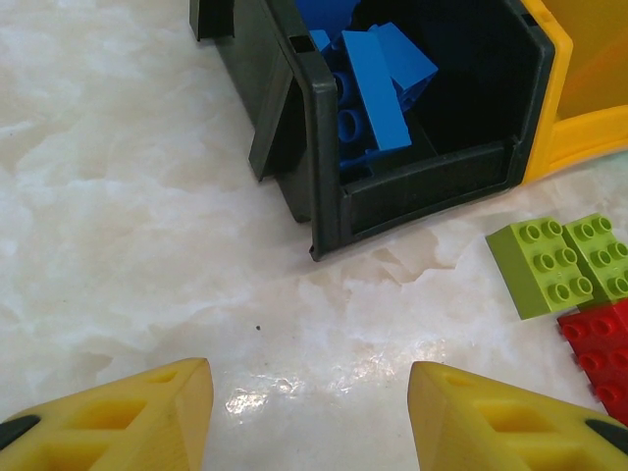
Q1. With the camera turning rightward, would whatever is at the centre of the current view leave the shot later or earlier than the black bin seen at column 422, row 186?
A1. Earlier

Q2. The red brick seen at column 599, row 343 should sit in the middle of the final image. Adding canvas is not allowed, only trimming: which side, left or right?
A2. Left

